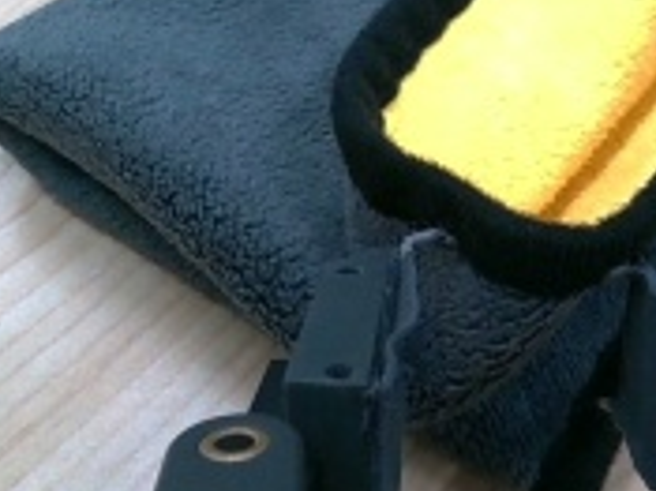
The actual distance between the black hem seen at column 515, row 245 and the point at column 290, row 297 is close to 3.5 centimetres.
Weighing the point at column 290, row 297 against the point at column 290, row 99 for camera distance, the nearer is the point at column 290, row 297.
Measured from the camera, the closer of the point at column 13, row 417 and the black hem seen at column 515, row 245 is the black hem seen at column 515, row 245.
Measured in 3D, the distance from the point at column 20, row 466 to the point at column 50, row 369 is 1.8 centimetres.
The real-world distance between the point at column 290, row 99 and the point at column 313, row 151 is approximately 1.4 centimetres.
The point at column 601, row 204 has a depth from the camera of 13.1 centimetres.
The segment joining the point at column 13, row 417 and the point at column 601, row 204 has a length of 10.5 centimetres.
